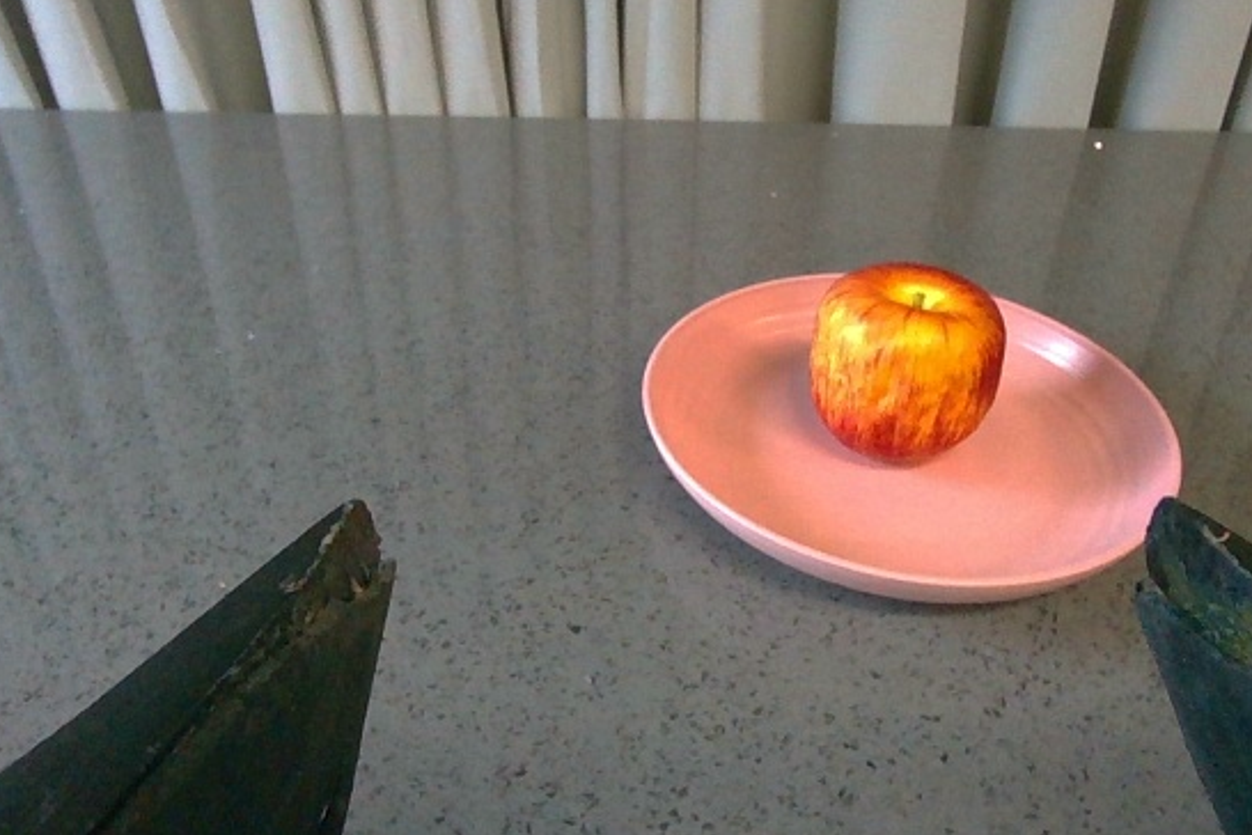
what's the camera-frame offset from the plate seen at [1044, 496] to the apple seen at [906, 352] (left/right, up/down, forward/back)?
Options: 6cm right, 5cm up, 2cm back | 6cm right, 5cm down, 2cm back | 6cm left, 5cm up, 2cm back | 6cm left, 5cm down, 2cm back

6cm left, 5cm up, 2cm back

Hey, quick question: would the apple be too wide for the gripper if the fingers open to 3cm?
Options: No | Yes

Yes

